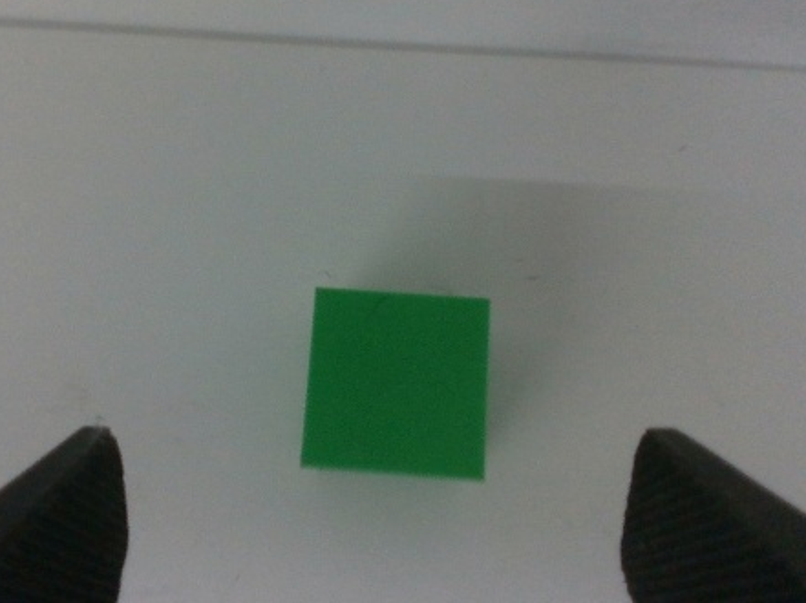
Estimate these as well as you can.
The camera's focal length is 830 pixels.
the green cube lateral offset from jaws - 1.2cm to the right.
the green cube forward distance from tips along the gripper's axis - 10.6cm.
